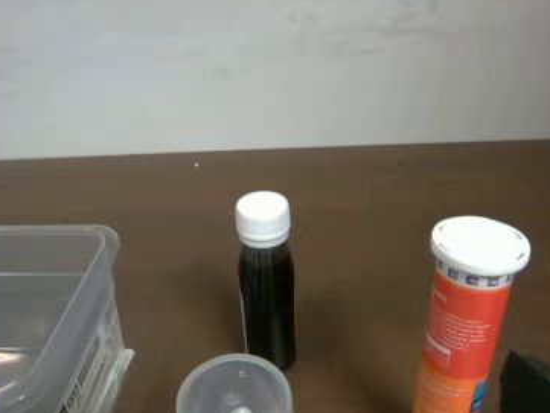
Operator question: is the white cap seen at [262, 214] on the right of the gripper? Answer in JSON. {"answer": true}
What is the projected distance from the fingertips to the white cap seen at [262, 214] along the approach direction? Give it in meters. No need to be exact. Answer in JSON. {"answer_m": 0.17}
